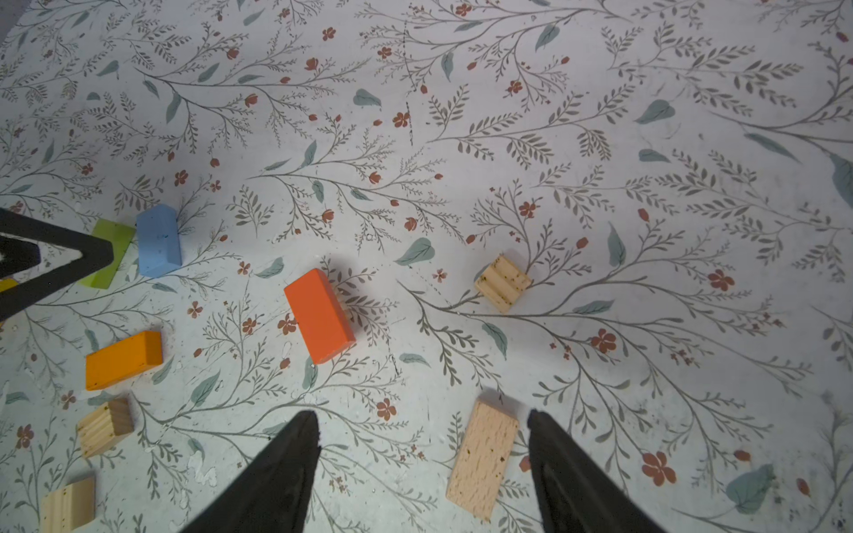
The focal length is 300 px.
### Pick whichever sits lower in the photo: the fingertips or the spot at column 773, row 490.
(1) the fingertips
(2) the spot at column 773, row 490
2

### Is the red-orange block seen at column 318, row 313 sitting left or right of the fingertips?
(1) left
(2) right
1

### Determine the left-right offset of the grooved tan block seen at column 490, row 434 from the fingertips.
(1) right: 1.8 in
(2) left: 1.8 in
1

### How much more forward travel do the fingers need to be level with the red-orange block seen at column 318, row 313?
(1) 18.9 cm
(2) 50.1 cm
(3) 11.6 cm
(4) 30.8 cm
3

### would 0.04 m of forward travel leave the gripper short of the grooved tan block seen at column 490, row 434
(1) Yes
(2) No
1

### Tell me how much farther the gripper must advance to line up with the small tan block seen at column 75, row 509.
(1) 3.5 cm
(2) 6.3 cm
2

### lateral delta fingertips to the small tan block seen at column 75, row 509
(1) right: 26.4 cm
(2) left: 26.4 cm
2

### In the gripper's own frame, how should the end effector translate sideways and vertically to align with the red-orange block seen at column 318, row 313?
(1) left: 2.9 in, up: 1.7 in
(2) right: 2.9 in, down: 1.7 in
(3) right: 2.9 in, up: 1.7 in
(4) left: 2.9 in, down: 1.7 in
4

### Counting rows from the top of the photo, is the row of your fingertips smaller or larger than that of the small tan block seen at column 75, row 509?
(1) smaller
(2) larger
1

